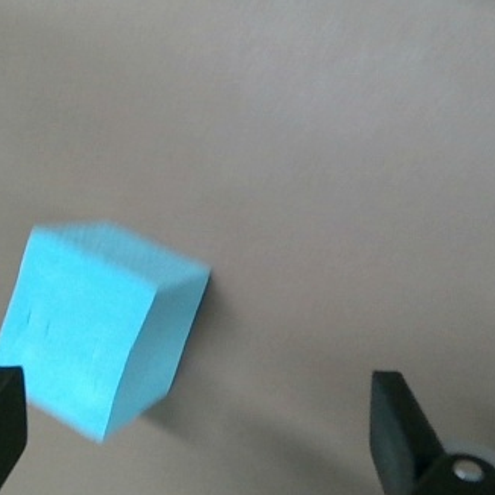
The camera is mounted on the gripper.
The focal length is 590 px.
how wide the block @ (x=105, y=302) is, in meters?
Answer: 0.078
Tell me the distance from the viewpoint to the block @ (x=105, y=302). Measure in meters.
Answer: 0.228
